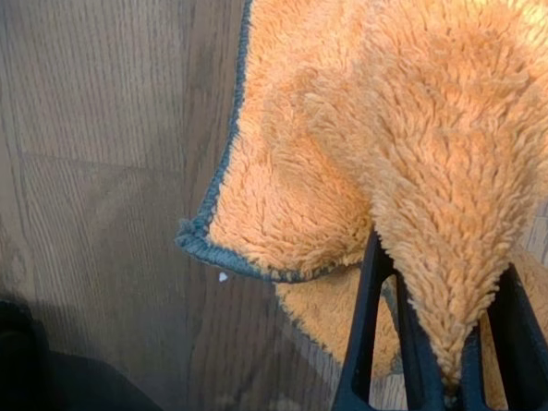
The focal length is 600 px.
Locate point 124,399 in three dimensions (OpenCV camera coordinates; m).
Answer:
(-0.134, 0.177, 0.561)

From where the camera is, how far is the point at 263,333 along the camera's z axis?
50.8cm

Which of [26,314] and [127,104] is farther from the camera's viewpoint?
[26,314]

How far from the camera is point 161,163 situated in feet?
1.572

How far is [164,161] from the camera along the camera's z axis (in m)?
0.479

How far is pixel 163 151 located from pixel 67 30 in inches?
4.09

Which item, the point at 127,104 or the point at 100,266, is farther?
the point at 100,266

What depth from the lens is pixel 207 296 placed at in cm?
50.9

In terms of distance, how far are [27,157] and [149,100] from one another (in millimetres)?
112

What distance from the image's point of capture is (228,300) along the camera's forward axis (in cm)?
50.5

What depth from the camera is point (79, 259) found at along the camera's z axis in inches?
20.56

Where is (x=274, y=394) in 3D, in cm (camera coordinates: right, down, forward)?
(0.1, 16.8, 52.6)

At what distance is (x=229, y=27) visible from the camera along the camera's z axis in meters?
0.436

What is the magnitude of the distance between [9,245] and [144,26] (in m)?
0.219

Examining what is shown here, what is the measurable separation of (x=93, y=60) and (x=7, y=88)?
0.236 feet

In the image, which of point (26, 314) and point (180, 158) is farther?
point (26, 314)

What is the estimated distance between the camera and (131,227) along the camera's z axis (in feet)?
1.650

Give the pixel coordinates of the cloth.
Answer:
(451, 97)
